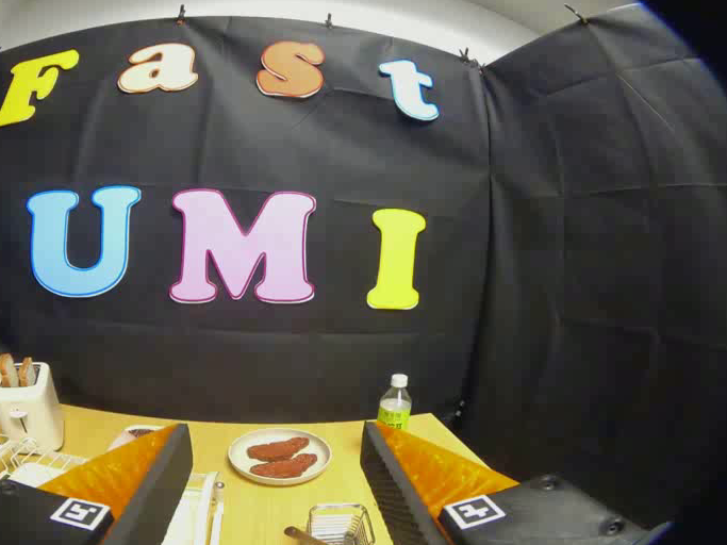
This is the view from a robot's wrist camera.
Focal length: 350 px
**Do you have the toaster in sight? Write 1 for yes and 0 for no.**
1

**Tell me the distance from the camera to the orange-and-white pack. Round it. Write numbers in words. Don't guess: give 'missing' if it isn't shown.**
missing

